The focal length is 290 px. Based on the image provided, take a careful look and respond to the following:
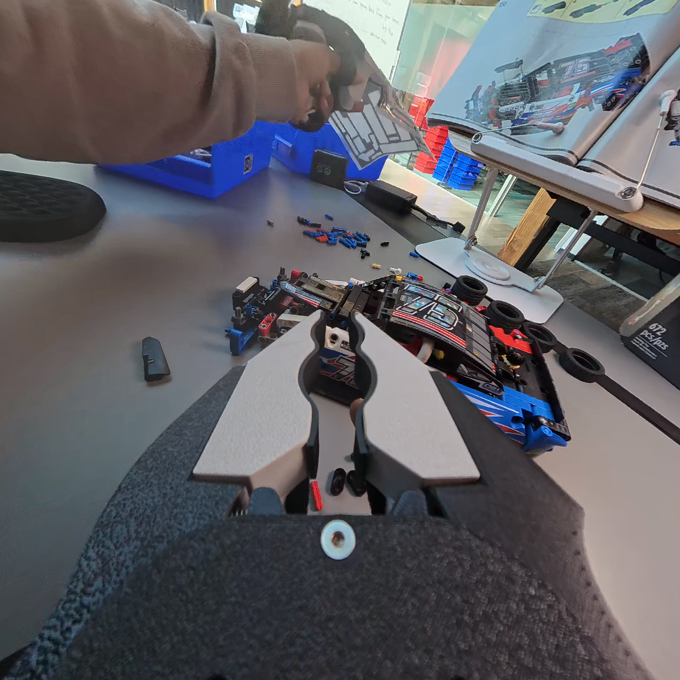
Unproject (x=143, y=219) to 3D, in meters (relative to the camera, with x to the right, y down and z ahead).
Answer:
(-0.241, -0.148, 0.350)

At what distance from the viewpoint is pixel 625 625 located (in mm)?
158

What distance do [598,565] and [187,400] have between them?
0.283 m

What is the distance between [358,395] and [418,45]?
5.945 metres

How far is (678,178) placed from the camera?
0.277m

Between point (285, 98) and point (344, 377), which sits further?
point (285, 98)

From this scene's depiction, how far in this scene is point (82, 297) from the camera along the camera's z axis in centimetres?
23.8

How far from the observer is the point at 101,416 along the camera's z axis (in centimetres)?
17.3

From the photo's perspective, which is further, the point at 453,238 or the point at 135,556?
the point at 453,238

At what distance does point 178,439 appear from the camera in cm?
7.1

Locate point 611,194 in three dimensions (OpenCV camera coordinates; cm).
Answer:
(28.4, -15.2, 29.9)

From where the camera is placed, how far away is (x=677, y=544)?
20.0 centimetres

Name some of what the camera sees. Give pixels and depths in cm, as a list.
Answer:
- black-and-blue lego car (423, 342): 20.4 cm

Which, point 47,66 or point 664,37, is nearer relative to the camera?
point 47,66

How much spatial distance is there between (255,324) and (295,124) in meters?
0.312

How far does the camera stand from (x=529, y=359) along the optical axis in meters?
0.239

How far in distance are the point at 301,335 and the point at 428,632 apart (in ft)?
0.289

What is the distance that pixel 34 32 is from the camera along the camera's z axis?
8.26 inches
